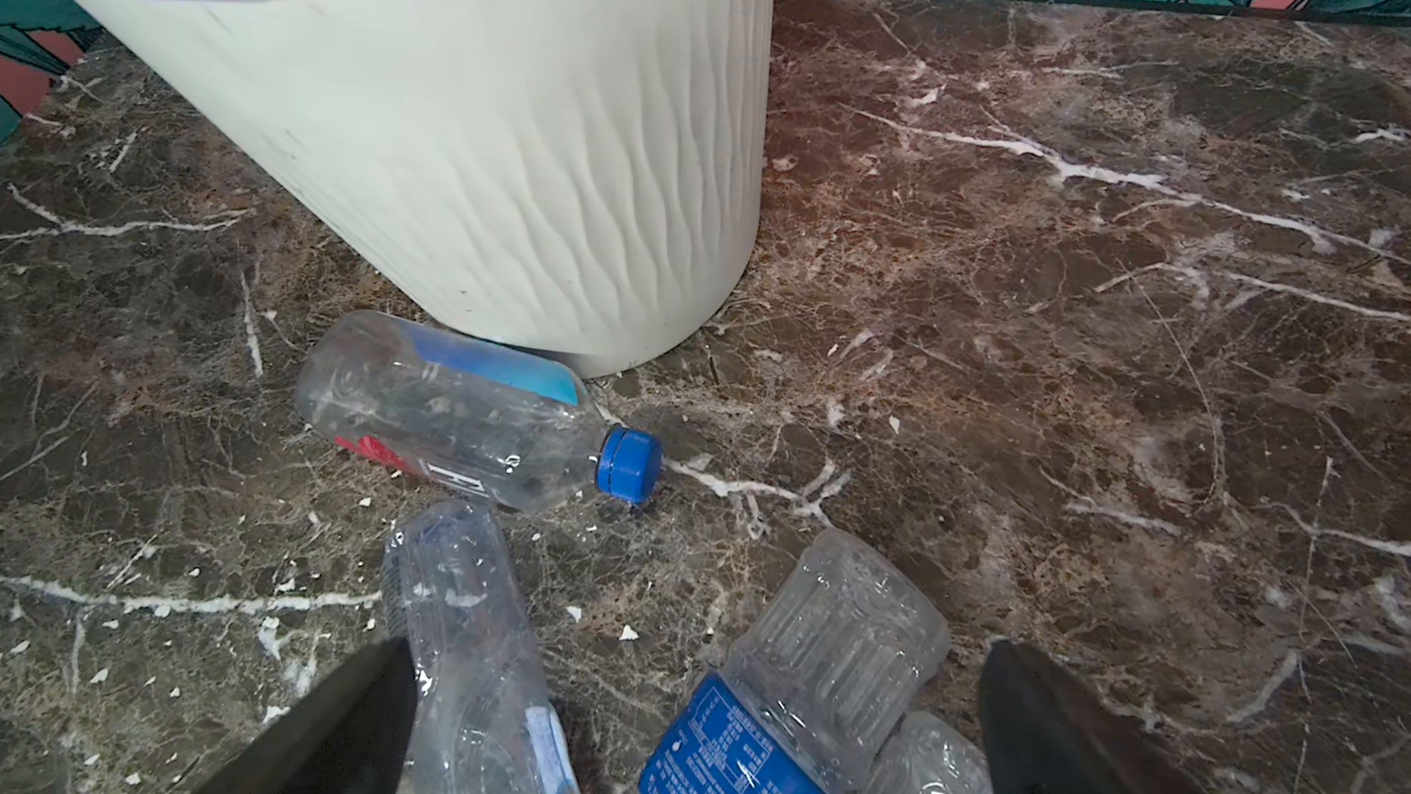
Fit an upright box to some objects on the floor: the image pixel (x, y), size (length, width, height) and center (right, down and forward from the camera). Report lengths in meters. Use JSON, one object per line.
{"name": "clear plastic bottle", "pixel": [509, 427], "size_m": [0.178, 0.062, 0.061], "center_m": [-0.107, 0.014, 0.314]}

